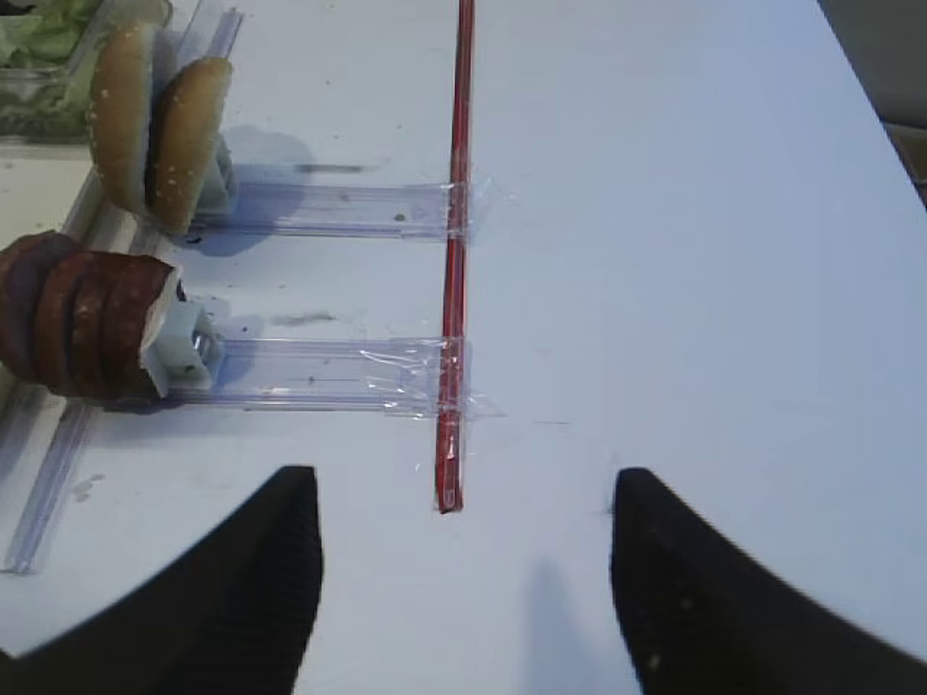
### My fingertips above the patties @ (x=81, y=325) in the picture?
no

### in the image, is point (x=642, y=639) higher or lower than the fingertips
lower

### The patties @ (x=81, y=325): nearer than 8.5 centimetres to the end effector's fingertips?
no

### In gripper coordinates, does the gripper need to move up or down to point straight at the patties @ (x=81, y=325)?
down

